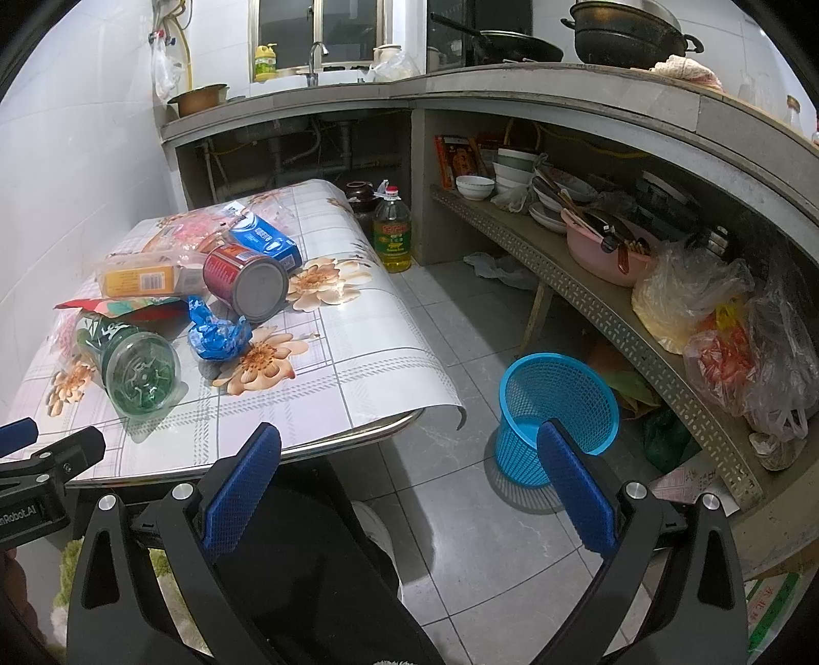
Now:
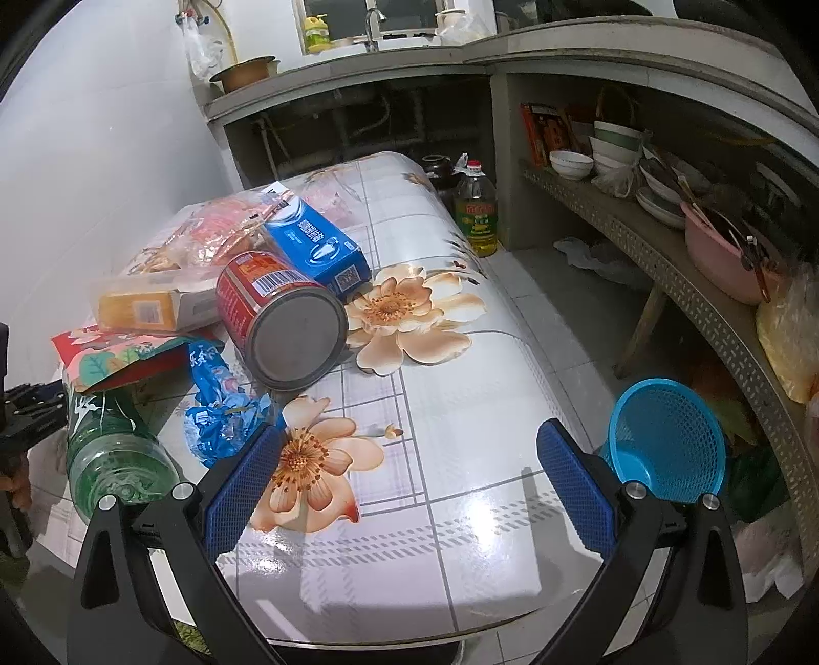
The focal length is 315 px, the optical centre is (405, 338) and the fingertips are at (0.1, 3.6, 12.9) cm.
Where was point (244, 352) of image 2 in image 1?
[229, 295]
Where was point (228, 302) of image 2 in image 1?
[216, 270]
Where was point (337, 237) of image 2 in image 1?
[281, 238]
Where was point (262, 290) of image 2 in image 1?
[243, 258]
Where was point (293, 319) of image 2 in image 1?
[257, 277]
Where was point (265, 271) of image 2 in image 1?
[241, 251]
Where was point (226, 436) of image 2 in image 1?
[220, 333]
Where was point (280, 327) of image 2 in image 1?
[250, 281]
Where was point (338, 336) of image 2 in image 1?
[282, 291]
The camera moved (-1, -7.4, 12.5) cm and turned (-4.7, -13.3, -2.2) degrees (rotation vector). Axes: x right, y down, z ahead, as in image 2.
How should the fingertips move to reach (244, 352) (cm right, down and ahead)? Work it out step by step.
In image 1: (229, 295)
Lens distortion: too large to triangulate
Depth by eye ≈ 14.7 cm
Right of the camera ≈ -8.3 cm
Down from the camera ≈ 0.7 cm
Offset = (right, down, depth) − fingertips = (-8.3, 0.7, 14.7) − (0.1, 3.6, 12.9) = (-8.4, -2.9, 1.8) cm
Between the fingers? no
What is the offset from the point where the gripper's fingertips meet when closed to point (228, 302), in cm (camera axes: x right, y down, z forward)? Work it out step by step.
In image 1: (216, 270)
Lens distortion: too large to triangulate
Depth by eye ≈ 16.5 cm
Right of the camera ≈ -10.5 cm
Down from the camera ≈ -2.1 cm
Offset = (right, down, depth) − fingertips = (-10.5, -2.1, 16.5) − (0.1, 3.6, 12.9) = (-10.6, -5.7, 3.6) cm
Between the fingers? no
